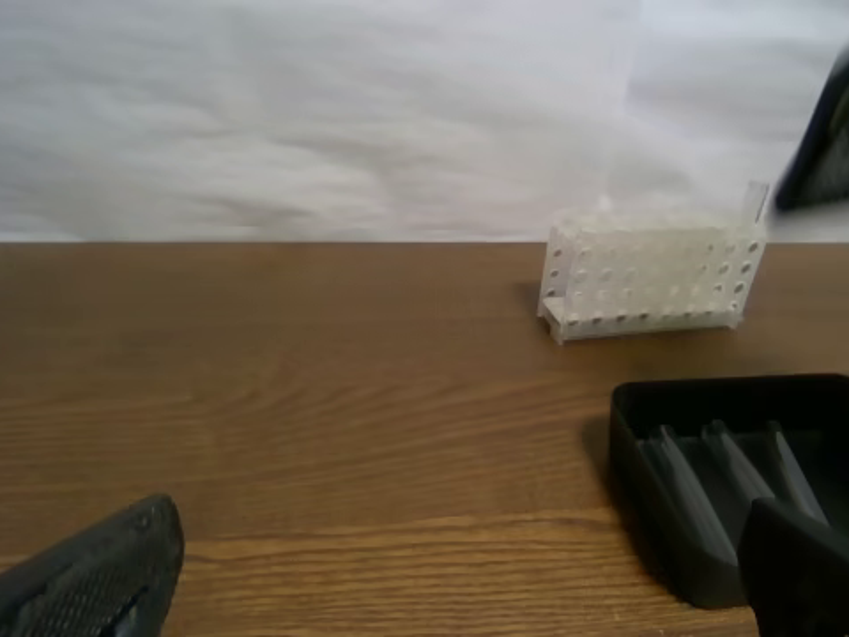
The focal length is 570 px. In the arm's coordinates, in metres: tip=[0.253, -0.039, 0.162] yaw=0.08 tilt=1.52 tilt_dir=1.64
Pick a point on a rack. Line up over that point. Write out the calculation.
Rack: pixel (655, 275)
Where the gripper would land: below the picture
Gap right in the picture ~ 0.161 m
Gap up in the picture ~ 0.367 m
Picture right, in the arm's axes = (cos(yaw), sin(yaw)) = (cos(0.08), sin(0.08)) = (0.997, 0.080)
Picture up, in the arm's axes = (-sin(yaw), cos(yaw)) = (-0.080, 0.997)
Move = gap right * picture right + gap up * picture up = 0.161 * (0.997, 0.080) + 0.367 * (-0.080, 0.997) = (0.131, 0.379) m
Goal = tip + move = (0.253, -0.039) + (0.131, 0.379) = (0.384, 0.340) m
Length of the move = sqrt(0.131**2 + 0.379**2) = 0.401 m
Lined up before the move (within 0.02 m)? 0.401 >= 0.02, so no
